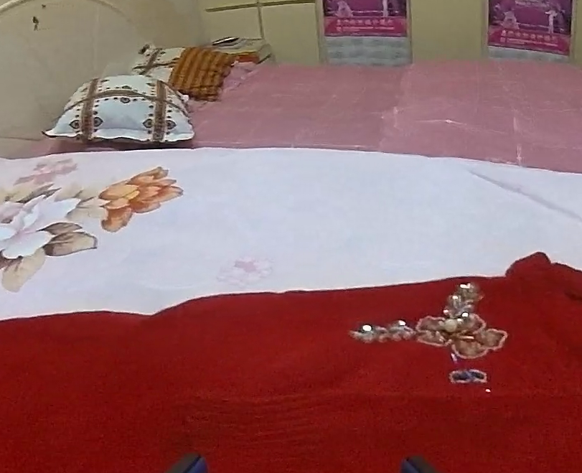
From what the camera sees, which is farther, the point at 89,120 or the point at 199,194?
the point at 89,120

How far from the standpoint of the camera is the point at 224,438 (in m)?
0.176

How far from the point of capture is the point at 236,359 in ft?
0.718

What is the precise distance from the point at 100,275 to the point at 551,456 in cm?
25.8

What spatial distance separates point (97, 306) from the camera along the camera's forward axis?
0.279 m

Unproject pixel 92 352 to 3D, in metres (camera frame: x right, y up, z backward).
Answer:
(-0.093, -0.051, -0.234)

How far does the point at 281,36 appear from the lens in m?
2.444

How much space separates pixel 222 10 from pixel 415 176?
236.9 centimetres

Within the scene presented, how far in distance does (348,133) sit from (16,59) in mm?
947

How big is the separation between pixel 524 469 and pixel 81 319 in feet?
0.721

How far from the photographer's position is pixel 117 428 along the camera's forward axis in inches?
7.52

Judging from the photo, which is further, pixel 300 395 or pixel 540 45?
pixel 540 45

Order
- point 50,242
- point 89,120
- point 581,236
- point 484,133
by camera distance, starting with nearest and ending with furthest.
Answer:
point 581,236 → point 50,242 → point 484,133 → point 89,120

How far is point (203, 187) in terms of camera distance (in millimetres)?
387

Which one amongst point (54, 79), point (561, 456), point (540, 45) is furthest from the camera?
point (540, 45)

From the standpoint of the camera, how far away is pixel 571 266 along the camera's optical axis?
265mm

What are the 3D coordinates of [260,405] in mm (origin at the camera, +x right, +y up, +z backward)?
(-11, -61, -186)

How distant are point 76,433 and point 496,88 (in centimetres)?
144.7

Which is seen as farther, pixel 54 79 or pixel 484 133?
pixel 54 79

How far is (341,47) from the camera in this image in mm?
2396

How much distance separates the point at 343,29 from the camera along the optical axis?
235.3 cm

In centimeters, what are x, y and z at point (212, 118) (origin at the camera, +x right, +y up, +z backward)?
(-22.5, 34.4, -151.1)

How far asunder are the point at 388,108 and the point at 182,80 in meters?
0.736
